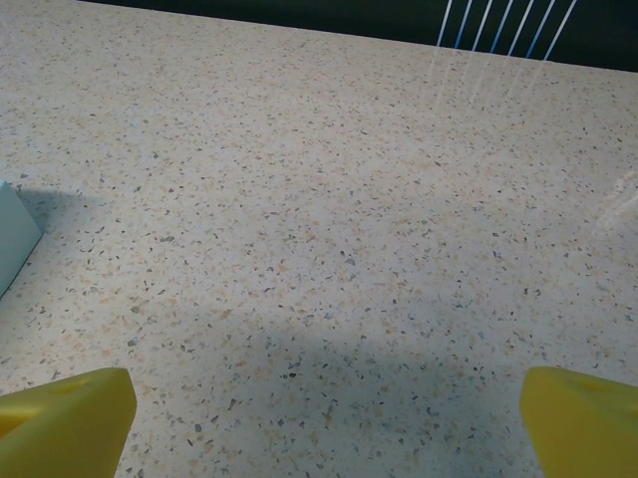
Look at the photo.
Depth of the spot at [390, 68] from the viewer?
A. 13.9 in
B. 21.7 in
A. 13.9 in
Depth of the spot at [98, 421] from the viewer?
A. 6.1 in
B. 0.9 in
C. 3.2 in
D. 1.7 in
C. 3.2 in
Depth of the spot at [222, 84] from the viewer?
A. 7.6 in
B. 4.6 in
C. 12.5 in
C. 12.5 in
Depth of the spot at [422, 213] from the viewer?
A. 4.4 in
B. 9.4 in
B. 9.4 in
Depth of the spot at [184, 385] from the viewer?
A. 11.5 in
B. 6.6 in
B. 6.6 in
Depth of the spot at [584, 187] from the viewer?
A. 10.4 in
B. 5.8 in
A. 10.4 in
